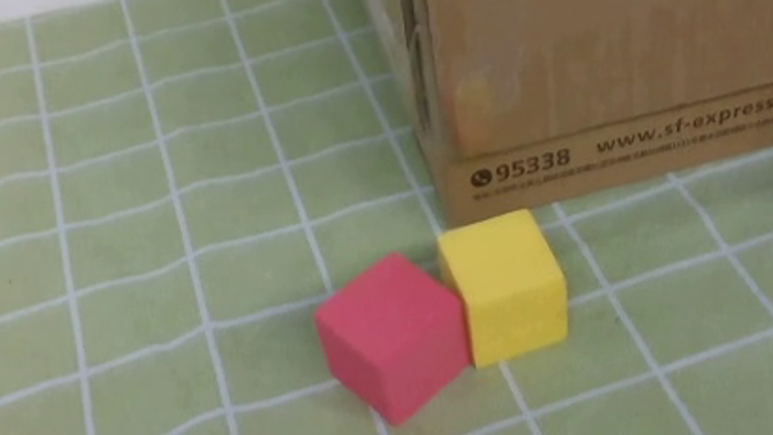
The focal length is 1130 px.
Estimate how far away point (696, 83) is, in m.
0.42
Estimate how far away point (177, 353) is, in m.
0.42
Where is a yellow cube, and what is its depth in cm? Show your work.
Location: (497, 260)
Opposite edges: (485, 221), (529, 351)
Apparent size = √((529 - 485)² + (351 - 221)²) = 137 px
Real size ≈ 4.9 cm
Distance from the camera = focal length × real size / apparent size = 1130 × 4.9 / 137 = 40.4 cm
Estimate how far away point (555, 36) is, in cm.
38.4
